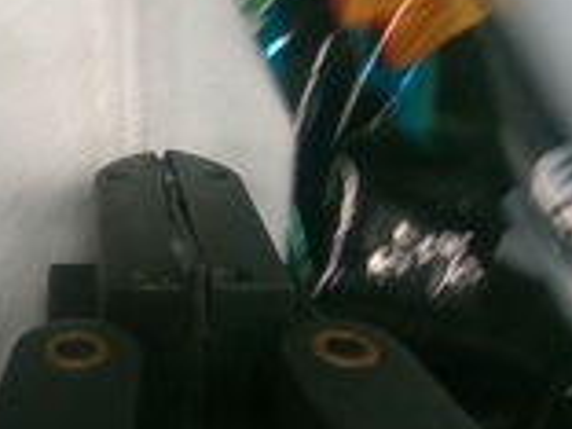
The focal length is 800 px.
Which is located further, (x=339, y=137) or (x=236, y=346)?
(x=339, y=137)

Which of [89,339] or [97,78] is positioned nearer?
[89,339]

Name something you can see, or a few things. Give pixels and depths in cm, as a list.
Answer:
- packet (383, 49): 13.7 cm

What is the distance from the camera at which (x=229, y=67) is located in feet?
0.399

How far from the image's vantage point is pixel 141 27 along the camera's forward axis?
4.54 inches

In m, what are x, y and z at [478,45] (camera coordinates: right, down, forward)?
(0.029, -0.027, 0.135)

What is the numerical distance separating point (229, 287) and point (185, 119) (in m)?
0.043

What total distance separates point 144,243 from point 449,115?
65 mm

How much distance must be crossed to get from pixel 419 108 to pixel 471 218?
0.062ft

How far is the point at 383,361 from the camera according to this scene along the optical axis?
0.243 ft

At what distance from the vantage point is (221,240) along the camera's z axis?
86 mm

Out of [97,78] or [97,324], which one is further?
[97,78]

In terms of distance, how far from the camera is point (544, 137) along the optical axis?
13.0 cm

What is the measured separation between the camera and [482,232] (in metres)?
0.129

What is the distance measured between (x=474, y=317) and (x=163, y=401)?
6.4cm

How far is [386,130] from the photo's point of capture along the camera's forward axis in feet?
0.439

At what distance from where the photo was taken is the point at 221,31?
0.405 ft

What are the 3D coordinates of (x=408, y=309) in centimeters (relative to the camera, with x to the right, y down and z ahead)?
(1.8, 1.4, 13.0)
